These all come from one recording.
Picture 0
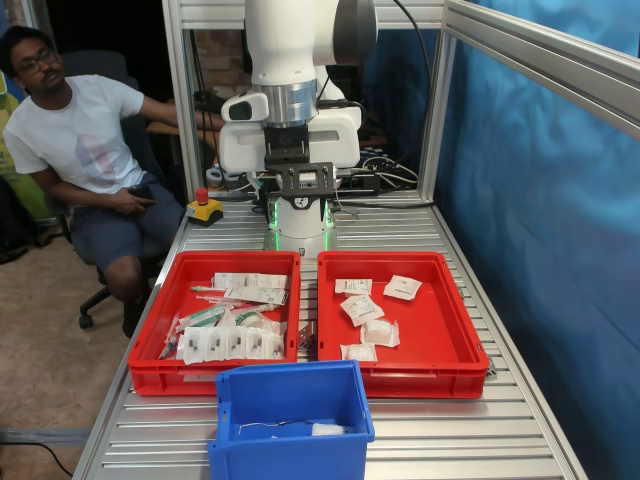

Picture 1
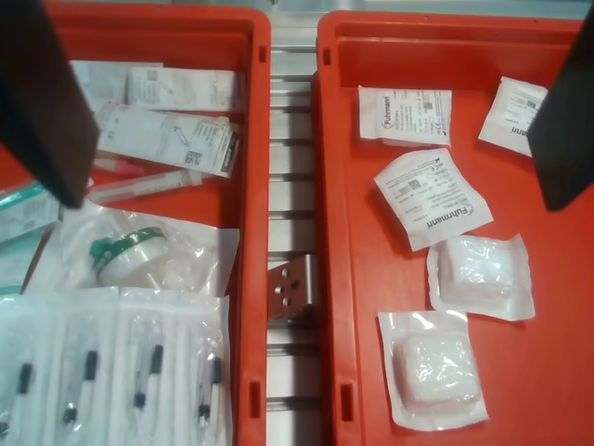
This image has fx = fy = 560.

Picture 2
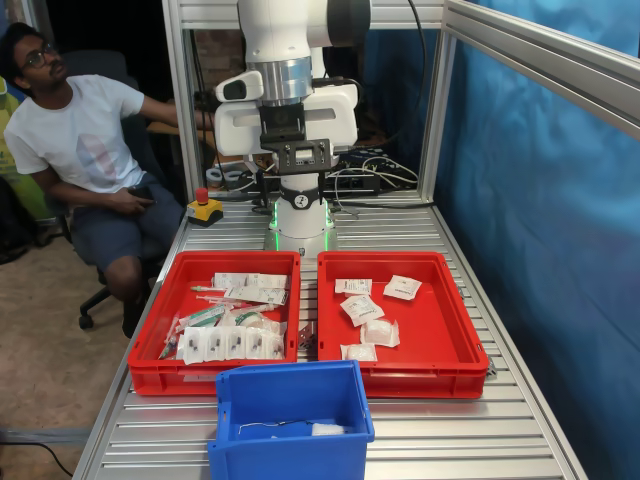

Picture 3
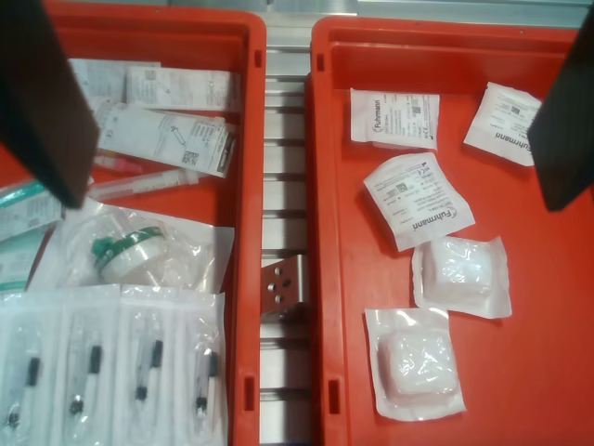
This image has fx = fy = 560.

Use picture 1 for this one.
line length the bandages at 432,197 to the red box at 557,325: 140 millimeters
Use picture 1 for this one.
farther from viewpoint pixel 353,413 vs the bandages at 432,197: the bandages at 432,197
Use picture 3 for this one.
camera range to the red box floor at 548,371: 465 millimeters
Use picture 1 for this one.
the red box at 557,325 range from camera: 453 millimeters
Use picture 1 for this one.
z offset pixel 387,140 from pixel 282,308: 83 millimeters
